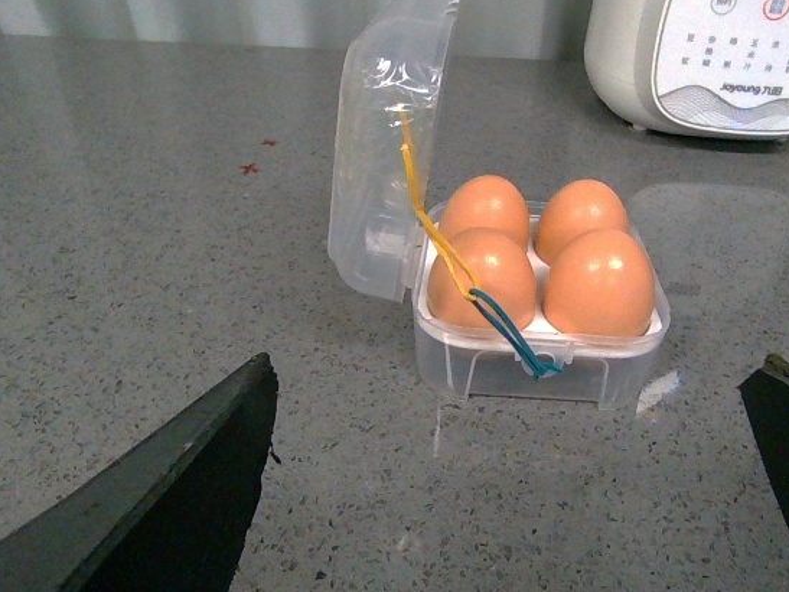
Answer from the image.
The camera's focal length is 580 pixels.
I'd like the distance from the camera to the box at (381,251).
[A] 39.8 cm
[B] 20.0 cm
B
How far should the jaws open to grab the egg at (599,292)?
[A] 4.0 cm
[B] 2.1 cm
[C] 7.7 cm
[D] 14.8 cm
A
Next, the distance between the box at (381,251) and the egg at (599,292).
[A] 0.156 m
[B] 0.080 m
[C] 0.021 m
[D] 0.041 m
B
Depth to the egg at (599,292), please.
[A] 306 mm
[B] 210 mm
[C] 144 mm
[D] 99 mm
B
